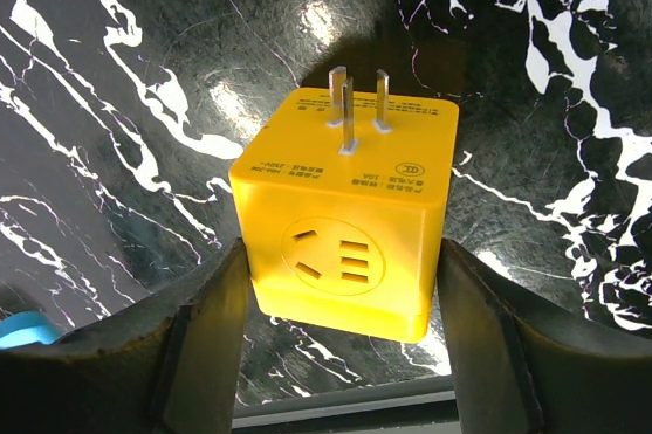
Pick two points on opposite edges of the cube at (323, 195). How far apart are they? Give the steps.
True size ≈ 5.7 cm
Edge pixels: (230, 182), (444, 214)
Size in the image = √((444 − 230)² + (214 − 182)²) = 216 px
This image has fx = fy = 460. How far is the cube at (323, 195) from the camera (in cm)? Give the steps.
Depth = focal length × true size / size in the image = 460 × 5.7 / 216 = 12.1 cm
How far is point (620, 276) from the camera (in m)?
0.184
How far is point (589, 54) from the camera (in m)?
0.138
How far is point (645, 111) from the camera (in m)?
0.144
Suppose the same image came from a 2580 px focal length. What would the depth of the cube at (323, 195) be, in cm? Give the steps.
Depth = focal length × true size / size in the image = 2580 × 5.7 / 216 = 68.1 cm
